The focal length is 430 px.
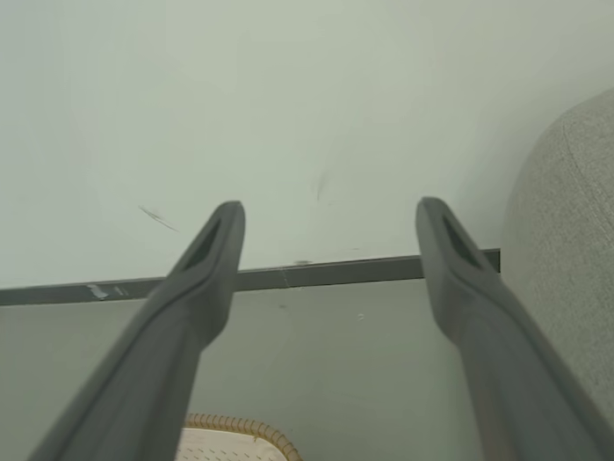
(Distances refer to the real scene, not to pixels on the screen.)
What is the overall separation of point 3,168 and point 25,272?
25.7 centimetres

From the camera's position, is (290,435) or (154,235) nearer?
(290,435)

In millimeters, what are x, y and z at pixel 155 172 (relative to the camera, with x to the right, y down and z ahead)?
(-197, -75, 561)

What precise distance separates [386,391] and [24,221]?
591 millimetres

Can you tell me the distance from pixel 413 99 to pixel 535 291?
234mm

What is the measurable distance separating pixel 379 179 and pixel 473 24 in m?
0.201

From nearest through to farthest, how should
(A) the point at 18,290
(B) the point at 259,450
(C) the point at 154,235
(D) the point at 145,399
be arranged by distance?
(D) the point at 145,399 → (B) the point at 259,450 → (C) the point at 154,235 → (A) the point at 18,290

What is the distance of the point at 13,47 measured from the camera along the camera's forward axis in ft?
1.489

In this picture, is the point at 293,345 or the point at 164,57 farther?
the point at 293,345

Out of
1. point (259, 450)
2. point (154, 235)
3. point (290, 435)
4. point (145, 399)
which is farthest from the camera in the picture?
point (154, 235)

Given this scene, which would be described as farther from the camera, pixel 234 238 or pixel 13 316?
pixel 13 316

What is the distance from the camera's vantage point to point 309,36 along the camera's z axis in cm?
40.1

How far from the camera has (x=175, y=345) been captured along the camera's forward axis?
0.244ft

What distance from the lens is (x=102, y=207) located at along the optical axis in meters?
0.626

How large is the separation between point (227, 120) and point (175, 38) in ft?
0.335

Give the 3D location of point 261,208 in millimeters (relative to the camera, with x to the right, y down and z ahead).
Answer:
(-60, -31, 581)

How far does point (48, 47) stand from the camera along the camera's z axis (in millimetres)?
448

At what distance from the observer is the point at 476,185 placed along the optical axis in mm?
505

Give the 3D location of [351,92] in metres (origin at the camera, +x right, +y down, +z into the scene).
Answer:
(0.047, -0.142, 0.439)

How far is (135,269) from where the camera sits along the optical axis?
0.724 meters

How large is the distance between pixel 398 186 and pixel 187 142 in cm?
25.9

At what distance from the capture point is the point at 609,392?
19.8 centimetres

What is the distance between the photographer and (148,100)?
0.481m
